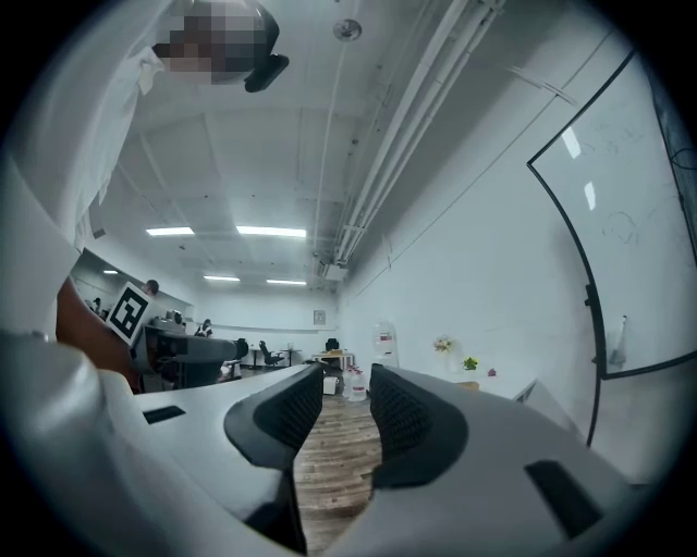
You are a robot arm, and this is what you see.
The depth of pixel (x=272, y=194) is 108.9 in.
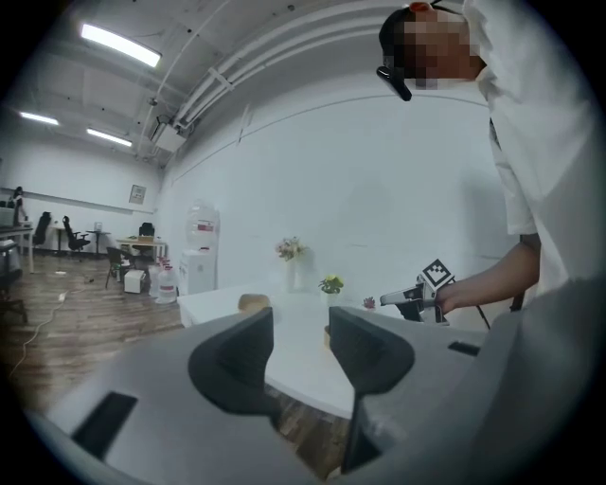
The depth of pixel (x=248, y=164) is 48.9 in.
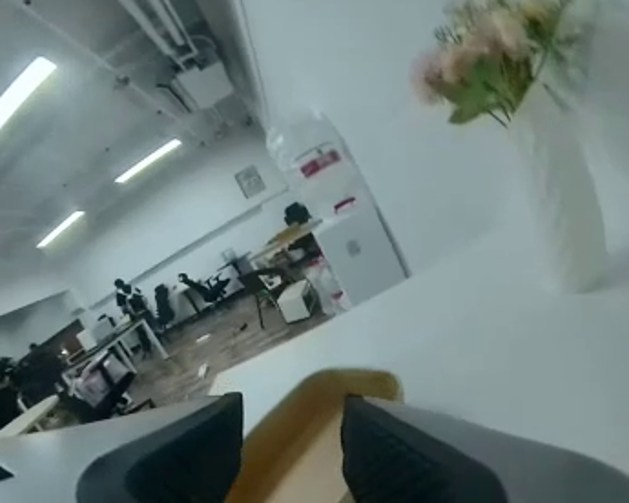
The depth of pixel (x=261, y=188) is 207.4 in.
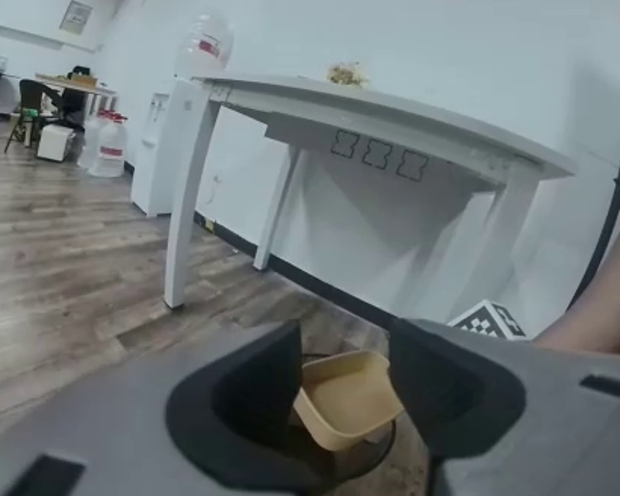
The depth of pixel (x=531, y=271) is 27.6 in.
